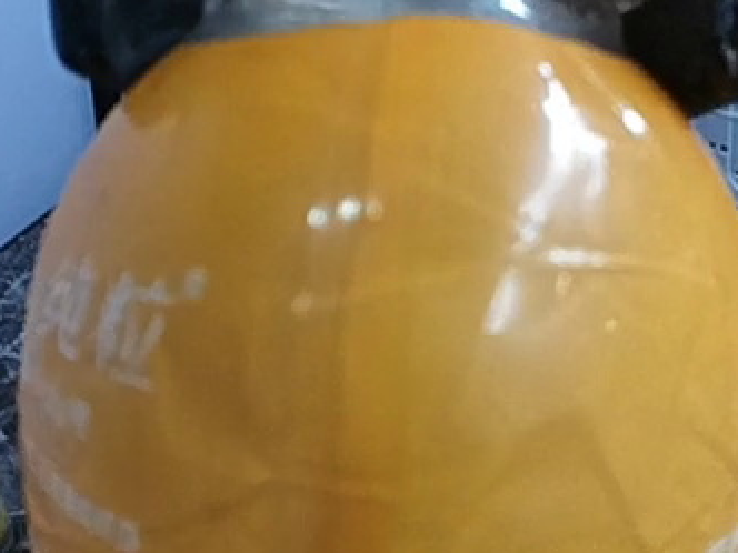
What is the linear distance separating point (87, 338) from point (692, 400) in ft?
0.149

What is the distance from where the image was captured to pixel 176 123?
0.056 metres

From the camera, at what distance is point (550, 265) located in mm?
50

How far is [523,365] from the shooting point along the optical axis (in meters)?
0.048

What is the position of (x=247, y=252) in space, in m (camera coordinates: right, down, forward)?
(-0.008, -0.002, 0.051)

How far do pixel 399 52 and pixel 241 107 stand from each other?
0.012m

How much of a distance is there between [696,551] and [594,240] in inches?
1.04

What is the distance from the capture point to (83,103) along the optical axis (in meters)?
0.964

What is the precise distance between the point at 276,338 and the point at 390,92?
18 mm

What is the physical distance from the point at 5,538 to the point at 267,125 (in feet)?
1.677

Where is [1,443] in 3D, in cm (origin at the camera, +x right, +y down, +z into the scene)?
(-28.7, 13.7, 54.5)

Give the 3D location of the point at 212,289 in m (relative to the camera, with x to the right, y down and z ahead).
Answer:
(-0.011, 0.001, 0.051)

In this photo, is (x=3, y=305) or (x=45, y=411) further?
(x=3, y=305)

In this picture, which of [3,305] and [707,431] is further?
[3,305]

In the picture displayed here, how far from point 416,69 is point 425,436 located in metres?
0.025

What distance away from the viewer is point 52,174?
3.015 feet

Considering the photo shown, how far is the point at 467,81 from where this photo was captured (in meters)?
0.051

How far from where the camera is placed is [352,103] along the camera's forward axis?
0.051 m

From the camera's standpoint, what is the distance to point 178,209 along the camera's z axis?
0.175ft

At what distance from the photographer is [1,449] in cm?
53.7
